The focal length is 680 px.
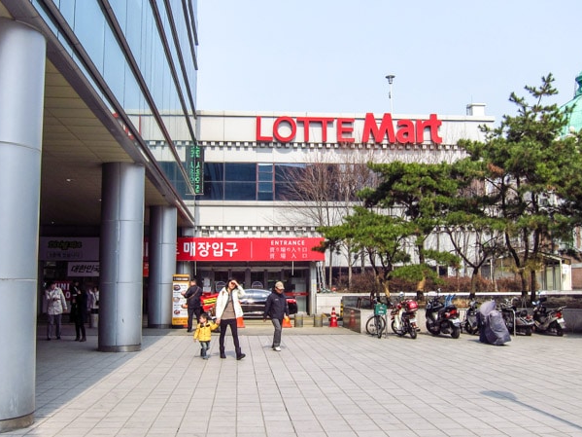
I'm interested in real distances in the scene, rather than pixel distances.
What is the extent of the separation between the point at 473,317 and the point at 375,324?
3141 mm

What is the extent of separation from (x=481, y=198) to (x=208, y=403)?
53.0ft

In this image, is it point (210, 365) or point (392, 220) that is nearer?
point (210, 365)

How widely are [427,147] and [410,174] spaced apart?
14245 mm

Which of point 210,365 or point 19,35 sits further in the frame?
point 210,365

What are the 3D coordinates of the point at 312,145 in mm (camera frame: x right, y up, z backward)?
(1164, 3969, -36992)

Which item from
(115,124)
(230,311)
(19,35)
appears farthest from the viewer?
(230,311)

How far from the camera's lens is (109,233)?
16065mm

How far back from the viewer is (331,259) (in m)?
36.8

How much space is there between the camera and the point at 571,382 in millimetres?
11237

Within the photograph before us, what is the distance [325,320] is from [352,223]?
5.96 m

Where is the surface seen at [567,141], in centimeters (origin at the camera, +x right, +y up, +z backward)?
(921, 255, -2252)

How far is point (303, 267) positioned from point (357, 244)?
9467 mm

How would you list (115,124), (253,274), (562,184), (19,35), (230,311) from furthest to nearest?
(253,274)
(562,184)
(230,311)
(115,124)
(19,35)

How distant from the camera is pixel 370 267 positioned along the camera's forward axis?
38.0 m

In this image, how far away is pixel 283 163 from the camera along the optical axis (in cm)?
3663

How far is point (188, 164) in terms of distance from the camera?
96.0ft

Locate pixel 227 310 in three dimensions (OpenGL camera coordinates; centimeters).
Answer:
(-138, -201, -1484)

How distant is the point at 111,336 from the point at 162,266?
8.02m

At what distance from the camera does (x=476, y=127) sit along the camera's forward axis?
125 feet

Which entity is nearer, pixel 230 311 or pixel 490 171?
pixel 230 311

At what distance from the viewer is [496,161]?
71.9 feet

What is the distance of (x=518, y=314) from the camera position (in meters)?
20.4
